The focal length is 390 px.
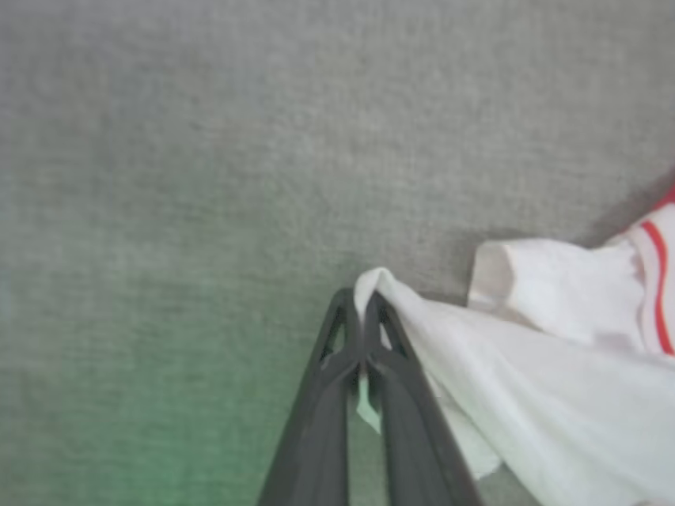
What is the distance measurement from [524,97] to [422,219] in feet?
0.189

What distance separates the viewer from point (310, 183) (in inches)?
4.96

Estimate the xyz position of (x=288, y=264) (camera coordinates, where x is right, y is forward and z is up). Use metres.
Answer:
(-0.015, 0.125, -0.004)

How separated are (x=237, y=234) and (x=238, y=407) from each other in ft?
0.175

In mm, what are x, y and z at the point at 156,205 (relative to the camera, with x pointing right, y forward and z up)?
(-56, 124, 15)

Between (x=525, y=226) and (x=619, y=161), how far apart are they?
4.4cm

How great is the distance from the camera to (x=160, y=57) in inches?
4.97

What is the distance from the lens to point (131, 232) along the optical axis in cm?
12.4

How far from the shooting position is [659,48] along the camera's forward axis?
133 millimetres

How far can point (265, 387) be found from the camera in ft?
0.401

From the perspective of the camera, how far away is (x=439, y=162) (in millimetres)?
127

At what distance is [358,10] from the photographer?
0.132 meters

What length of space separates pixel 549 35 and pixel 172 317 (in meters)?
0.162

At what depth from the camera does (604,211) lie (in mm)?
127

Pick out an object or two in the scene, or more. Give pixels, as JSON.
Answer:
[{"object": "white sleeve", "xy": [571, 377]}]
